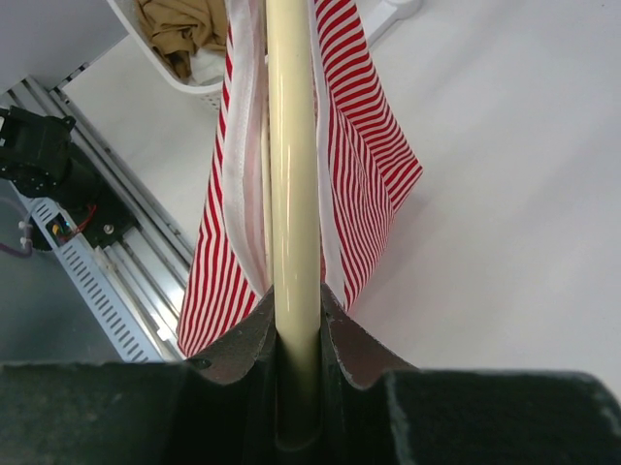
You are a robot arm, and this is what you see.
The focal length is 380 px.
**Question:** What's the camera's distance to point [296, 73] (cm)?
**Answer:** About 10.2 cm.

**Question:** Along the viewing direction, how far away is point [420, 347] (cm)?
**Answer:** About 41.0 cm.

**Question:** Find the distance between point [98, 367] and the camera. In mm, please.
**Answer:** About 34 mm.

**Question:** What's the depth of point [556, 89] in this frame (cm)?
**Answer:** About 48.5 cm.

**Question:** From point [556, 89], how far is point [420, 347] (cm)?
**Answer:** About 37.6 cm.

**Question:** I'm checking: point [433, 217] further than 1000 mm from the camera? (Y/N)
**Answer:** N.

